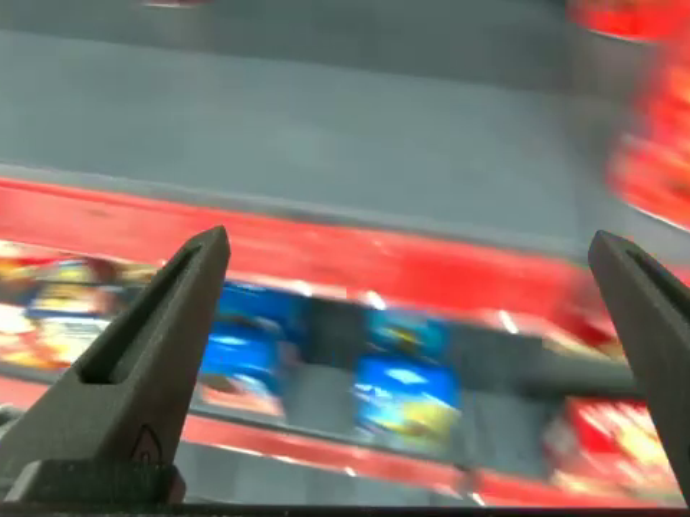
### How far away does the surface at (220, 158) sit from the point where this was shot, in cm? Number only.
30.4

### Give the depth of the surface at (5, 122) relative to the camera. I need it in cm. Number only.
32.5

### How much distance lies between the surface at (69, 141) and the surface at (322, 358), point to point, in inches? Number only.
16.0

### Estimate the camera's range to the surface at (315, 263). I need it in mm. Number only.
284

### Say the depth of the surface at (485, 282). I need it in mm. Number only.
272

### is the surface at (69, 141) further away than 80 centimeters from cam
No.

